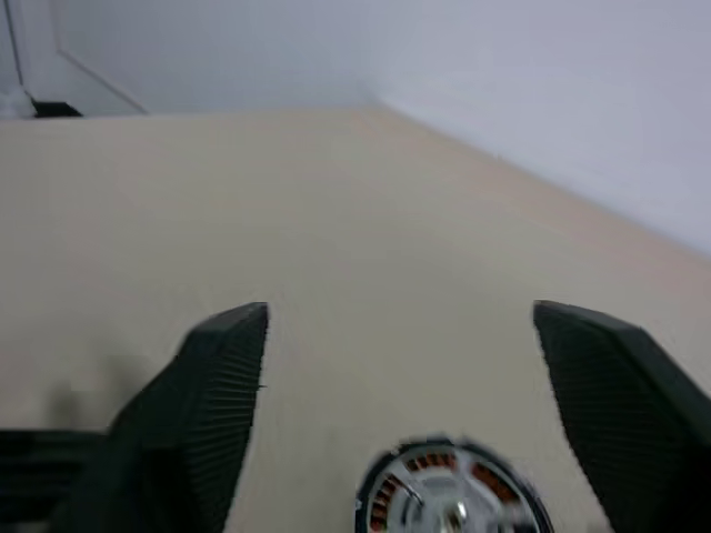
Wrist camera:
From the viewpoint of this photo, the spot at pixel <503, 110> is 64.4 cm away.
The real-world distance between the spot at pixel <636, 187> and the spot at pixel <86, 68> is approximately 123.1 cm.
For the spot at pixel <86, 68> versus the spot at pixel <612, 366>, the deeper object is the spot at pixel <86, 68>.
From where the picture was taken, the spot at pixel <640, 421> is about 6.7 cm away.
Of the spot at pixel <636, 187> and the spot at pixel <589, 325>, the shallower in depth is the spot at pixel <589, 325>.
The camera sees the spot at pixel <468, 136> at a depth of 68.9 cm.
